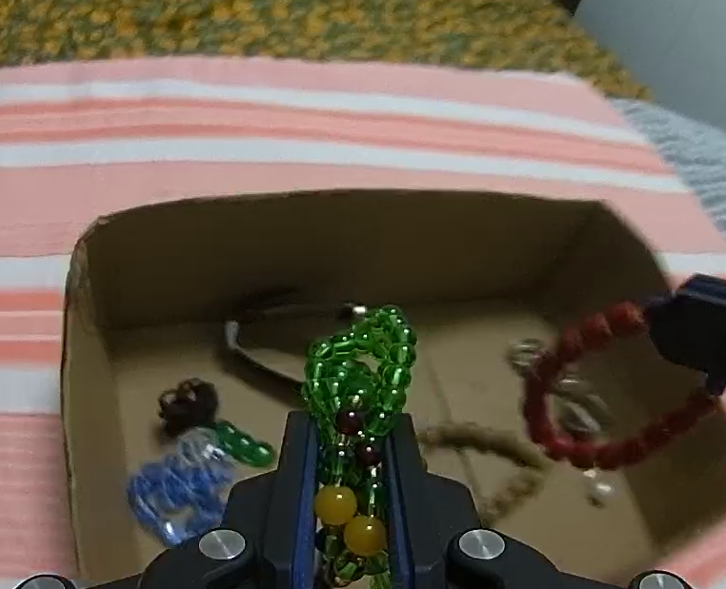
1. Tell me by how much the spot at pixel (x=519, y=253) is farther from the camera than the spot at pixel (x=26, y=380). (in inches)
~3.1 inches
2. Say the depth of the spot at pixel (x=460, y=43). (in inches)
~52.5 inches
3. what is distance of the spot at pixel (x=204, y=377) to the camera
(in inches)
~11.2 inches
4. How much distance separates the camera from the spot at pixel (x=558, y=284), in inches?
~14.5 inches
5. Estimate the camera's range to the spot at pixel (x=336, y=56). (in inches)
~44.7 inches
6. From the spot at pixel (x=1, y=482), how far is the spot at pixel (x=460, y=43), in inches?
~54.2 inches
